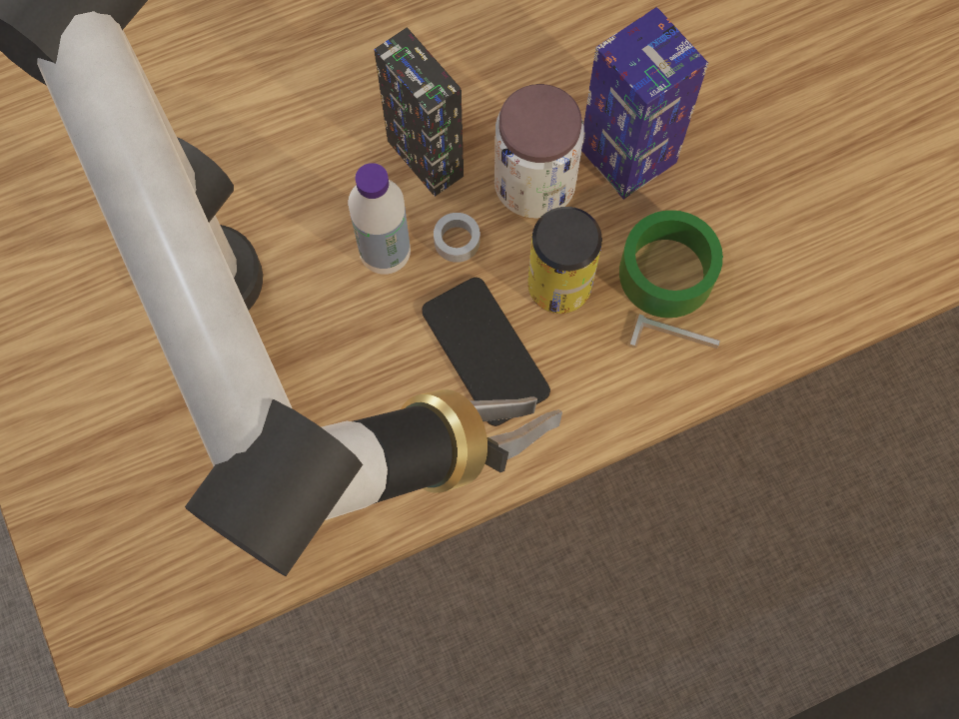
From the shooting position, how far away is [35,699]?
6.712ft

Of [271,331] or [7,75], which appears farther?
[7,75]

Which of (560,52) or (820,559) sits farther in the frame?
(820,559)

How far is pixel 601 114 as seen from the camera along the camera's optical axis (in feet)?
4.03

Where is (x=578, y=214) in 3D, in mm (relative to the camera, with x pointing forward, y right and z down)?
(1177, 94, -137)

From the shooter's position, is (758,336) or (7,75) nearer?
(758,336)

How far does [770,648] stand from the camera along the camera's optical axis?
2.07m

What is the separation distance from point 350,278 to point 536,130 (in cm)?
25.2

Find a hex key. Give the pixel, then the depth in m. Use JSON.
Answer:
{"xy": [667, 330], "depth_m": 1.261}

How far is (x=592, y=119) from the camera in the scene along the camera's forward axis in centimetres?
125.5

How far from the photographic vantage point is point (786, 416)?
2196 millimetres

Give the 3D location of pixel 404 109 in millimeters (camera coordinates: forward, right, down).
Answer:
(1208, -73, -242)

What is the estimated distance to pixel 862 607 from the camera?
6.861 ft

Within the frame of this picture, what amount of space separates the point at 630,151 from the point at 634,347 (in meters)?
0.20

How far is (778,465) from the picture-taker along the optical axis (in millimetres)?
2168

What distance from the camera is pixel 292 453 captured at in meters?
0.75

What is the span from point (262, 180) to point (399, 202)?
0.22 meters

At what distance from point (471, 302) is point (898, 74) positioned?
0.54 m
